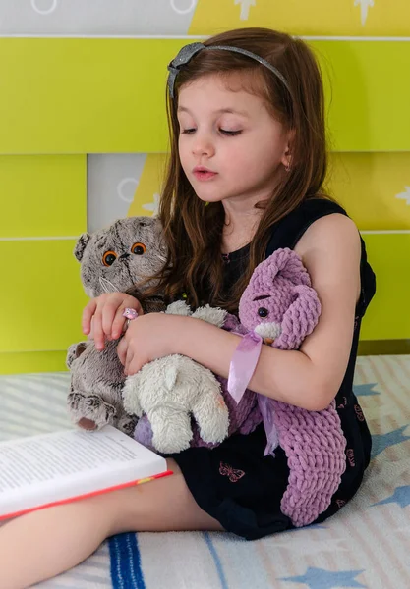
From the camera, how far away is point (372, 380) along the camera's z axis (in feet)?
5.51

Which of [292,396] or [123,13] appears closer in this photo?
[292,396]

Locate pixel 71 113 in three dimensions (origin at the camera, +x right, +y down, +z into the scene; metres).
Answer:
(-0.29, -0.40, 1.74)

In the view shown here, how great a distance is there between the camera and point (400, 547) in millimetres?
1010

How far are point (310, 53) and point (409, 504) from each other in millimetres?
702

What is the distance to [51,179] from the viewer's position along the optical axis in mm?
1786

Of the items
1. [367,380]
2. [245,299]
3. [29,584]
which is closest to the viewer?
[29,584]

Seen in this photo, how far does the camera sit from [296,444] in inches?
41.9

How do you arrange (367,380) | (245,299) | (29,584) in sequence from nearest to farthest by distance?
(29,584) → (245,299) → (367,380)

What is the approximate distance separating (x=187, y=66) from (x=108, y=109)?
54 centimetres

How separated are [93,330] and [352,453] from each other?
0.42 meters

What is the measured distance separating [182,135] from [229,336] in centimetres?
34

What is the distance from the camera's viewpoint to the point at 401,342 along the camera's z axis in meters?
2.03

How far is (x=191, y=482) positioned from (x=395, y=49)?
3.83ft

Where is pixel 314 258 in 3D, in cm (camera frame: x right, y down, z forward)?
(15, -5, 112)

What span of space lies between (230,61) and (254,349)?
441 millimetres

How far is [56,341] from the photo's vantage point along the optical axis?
6.14 feet

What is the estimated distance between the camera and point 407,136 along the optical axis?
5.99ft

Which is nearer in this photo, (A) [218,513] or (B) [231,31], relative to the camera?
(A) [218,513]

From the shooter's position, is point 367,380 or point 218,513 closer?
point 218,513

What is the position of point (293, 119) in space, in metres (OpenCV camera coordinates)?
(0.14, -0.27, 1.22)

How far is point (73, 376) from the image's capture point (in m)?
1.21

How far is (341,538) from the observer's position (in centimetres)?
104
